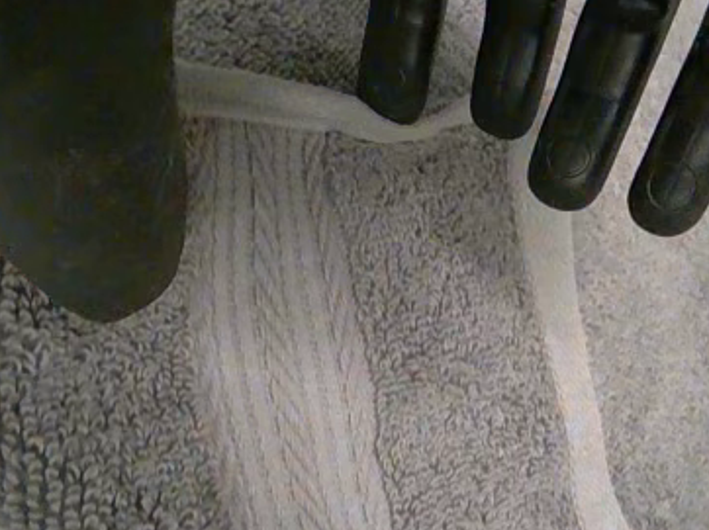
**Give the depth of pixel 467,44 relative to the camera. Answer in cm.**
18.8 cm

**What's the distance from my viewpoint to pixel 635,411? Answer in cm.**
20.9 cm

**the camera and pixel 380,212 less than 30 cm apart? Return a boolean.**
True

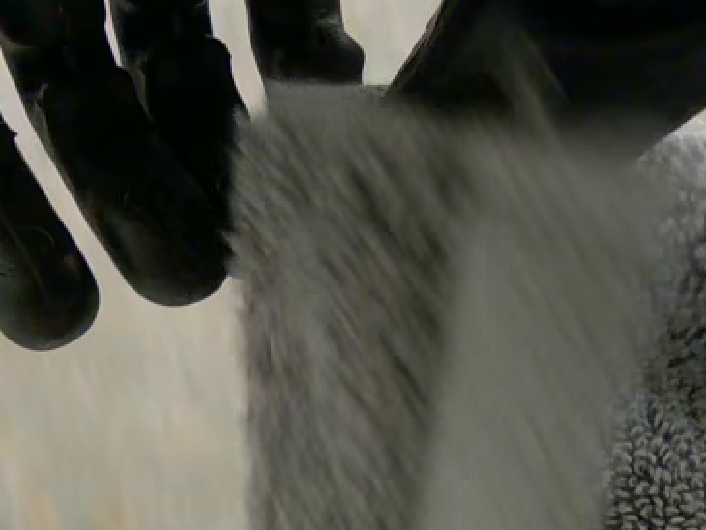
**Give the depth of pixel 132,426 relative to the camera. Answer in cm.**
65.9 cm

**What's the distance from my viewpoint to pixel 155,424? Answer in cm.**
66.5 cm

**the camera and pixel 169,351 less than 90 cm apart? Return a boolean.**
True

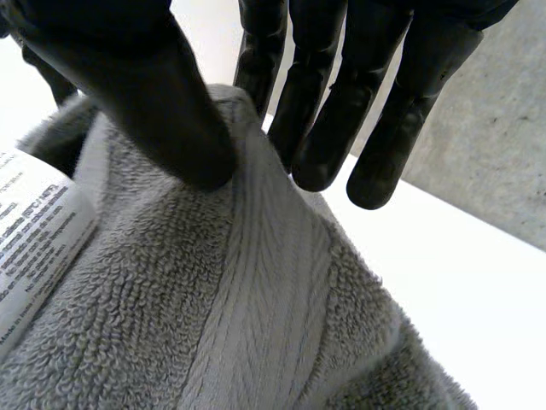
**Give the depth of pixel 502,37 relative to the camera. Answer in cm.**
51.1 cm

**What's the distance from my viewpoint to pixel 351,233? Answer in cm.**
37.5 cm

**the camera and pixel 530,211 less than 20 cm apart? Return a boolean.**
False

